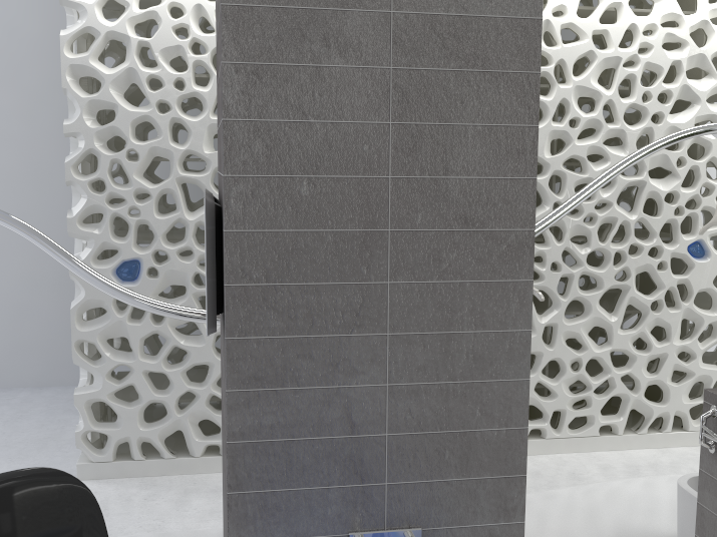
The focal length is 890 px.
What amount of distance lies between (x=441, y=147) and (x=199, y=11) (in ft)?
10.3

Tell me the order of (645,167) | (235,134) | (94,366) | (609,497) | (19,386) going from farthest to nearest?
(19,386) > (645,167) > (94,366) > (609,497) > (235,134)

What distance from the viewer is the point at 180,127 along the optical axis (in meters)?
6.14

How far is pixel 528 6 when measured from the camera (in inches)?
87.9

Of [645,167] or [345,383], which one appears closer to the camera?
[345,383]

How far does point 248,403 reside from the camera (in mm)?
2233

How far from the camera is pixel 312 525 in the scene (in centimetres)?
230

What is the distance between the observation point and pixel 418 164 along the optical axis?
2236 millimetres

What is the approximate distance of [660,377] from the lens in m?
5.69

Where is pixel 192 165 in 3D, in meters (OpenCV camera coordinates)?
(-1.35, -0.83, 7.26)

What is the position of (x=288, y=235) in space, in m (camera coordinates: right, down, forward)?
(-0.17, -0.08, 2.20)

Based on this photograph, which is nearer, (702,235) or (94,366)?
(94,366)

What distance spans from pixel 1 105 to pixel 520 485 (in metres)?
5.88

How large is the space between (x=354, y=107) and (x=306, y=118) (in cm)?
12

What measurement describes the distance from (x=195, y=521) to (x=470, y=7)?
325 cm

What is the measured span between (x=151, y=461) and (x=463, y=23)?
375 cm

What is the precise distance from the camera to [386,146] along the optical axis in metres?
2.22

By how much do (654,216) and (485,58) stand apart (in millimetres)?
3704

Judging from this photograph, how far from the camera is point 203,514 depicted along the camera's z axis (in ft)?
15.3

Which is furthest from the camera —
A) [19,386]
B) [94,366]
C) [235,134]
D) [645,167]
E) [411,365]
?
[19,386]

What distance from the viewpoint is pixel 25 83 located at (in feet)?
22.9

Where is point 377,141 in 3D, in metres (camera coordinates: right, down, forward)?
(0.05, -0.31, 2.21)
